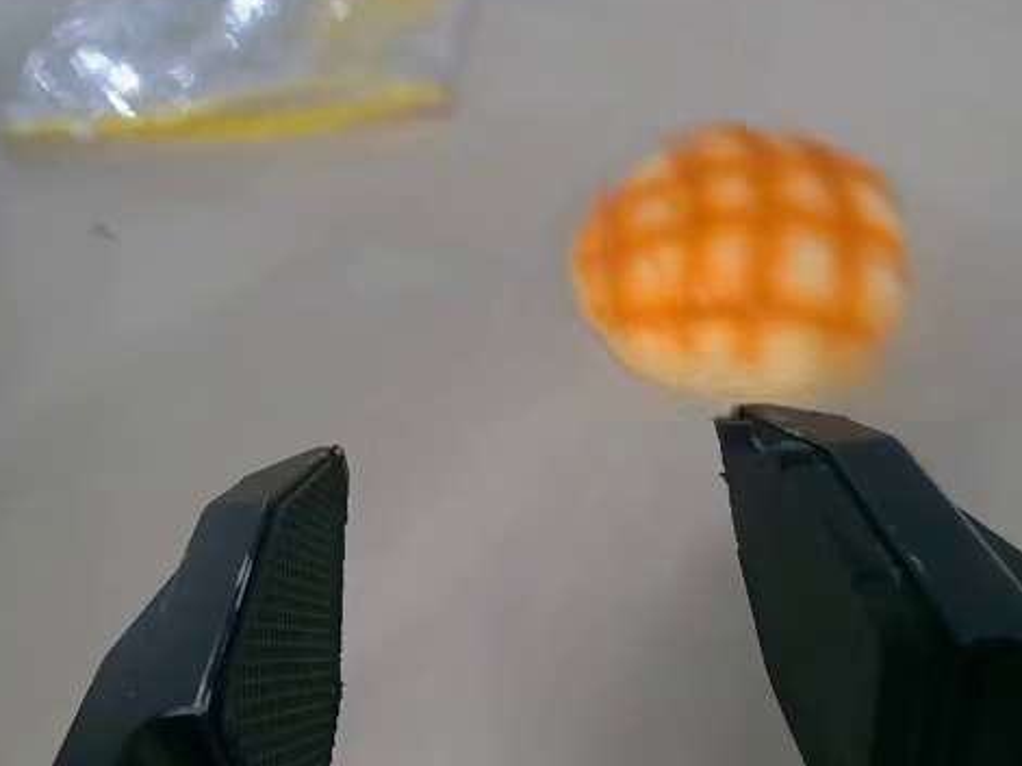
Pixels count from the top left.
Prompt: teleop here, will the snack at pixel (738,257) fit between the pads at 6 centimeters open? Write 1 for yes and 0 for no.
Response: 0

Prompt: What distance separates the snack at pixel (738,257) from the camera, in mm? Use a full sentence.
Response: The estimated depth of the snack at pixel (738,257) from the camera is 233 millimeters.

